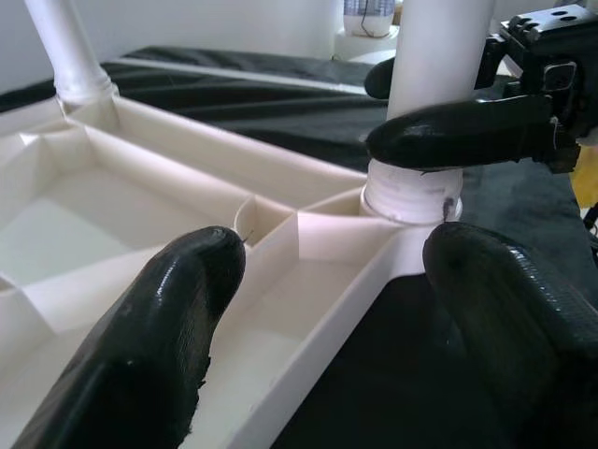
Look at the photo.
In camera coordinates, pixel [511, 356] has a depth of 0.067 m.
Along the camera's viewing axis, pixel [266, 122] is 0.372 m out.
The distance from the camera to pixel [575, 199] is 0.271 m.
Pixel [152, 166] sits 0.271 m from the camera.
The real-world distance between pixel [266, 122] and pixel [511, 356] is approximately 0.336 m.
